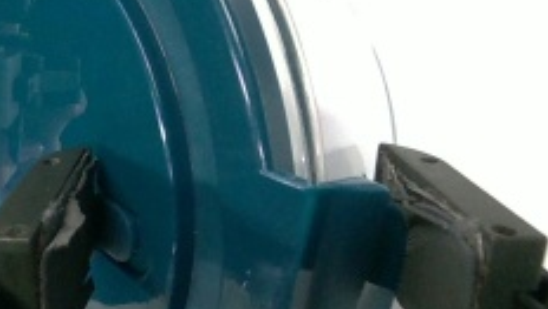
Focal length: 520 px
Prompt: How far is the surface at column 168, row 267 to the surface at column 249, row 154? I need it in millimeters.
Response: 27

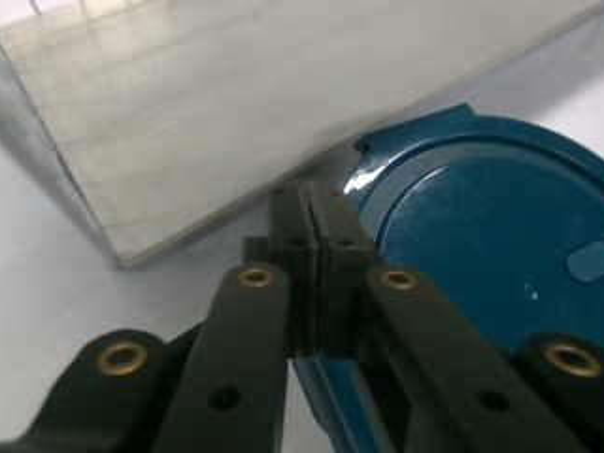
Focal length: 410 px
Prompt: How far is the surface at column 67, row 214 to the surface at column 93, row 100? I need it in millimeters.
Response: 60

